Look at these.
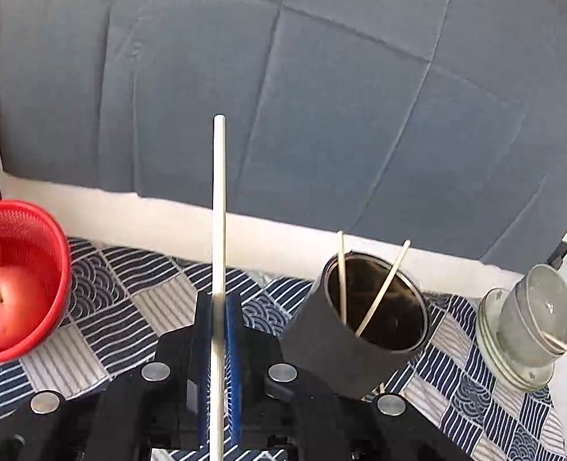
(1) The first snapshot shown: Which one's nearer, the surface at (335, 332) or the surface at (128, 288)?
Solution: The surface at (335, 332) is closer.
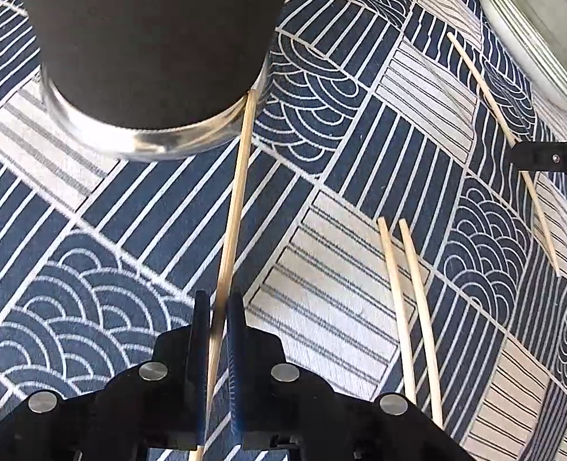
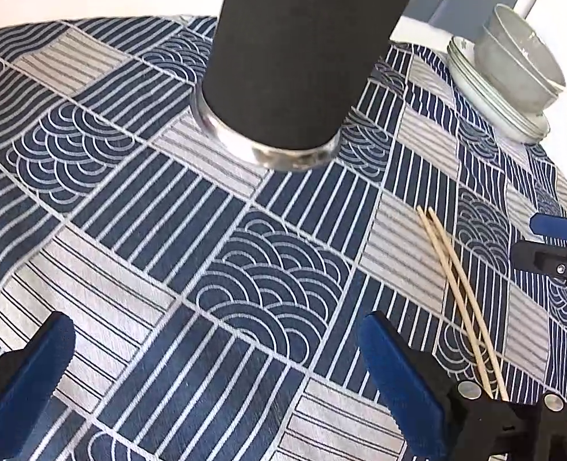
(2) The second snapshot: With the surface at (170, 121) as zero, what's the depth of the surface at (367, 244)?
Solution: 2.8 cm behind.
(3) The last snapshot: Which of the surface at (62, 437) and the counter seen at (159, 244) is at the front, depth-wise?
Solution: Pretty sure it's the surface at (62, 437).
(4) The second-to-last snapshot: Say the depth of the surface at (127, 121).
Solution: The camera is 13.1 cm from the surface at (127, 121).
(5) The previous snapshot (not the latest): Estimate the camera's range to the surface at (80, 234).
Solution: It's roughly 12.8 cm from the lens.
